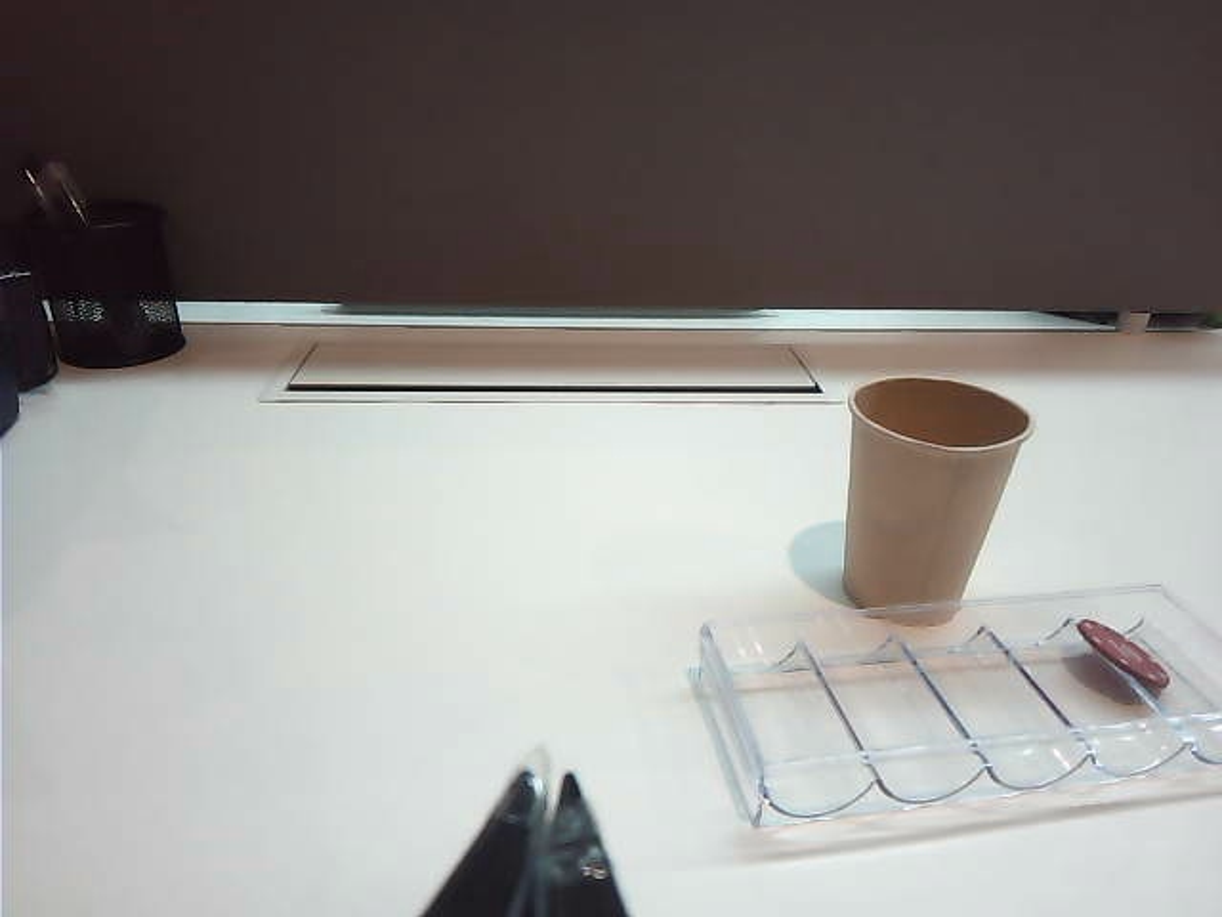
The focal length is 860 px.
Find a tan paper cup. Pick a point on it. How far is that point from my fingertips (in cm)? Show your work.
Where the fingertips would meet: at (542, 808), depth: about 9.5 cm
Tan paper cup: at (934, 490), depth: about 34.2 cm
Ahead = object depth - fingertip depth = 34.2 - 9.5 = 24.7 cm
Right of the fingertips: about 13.0 cm
Down from the fingertips: about -2.6 cm
Total distance = sqrt(ahead^2 + right^2 + down^2) = sqrt(24.7^2 + 13.0^2 + (-2.6)^2) = 28.0 cm
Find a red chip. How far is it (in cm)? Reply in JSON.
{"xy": [1121, 652], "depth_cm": 34.7}
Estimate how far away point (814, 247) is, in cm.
69.1
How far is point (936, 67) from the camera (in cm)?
63.2
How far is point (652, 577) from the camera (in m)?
0.41
